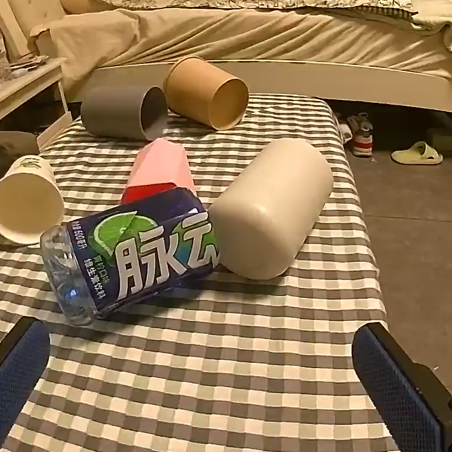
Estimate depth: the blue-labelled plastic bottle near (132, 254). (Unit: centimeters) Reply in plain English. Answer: In this image, the depth of the blue-labelled plastic bottle near (132, 254) is roughly 22.0 centimeters.
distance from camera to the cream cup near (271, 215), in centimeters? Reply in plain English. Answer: The camera sees the cream cup near (271, 215) at a depth of 23.1 centimeters.
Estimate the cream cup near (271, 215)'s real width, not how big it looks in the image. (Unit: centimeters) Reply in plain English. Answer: Edge to edge, the cream cup near (271, 215) spans 6.6 centimeters.
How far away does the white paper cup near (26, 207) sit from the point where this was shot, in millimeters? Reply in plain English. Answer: The range from the camera to the white paper cup near (26, 207) is 311 millimeters.
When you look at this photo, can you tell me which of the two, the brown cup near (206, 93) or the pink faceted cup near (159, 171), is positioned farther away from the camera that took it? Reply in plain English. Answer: Between the brown cup near (206, 93) and the pink faceted cup near (159, 171), the more distant from the lens is the brown cup.
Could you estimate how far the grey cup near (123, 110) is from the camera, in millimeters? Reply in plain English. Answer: The grey cup near (123, 110) sits 429 millimeters from the camera.
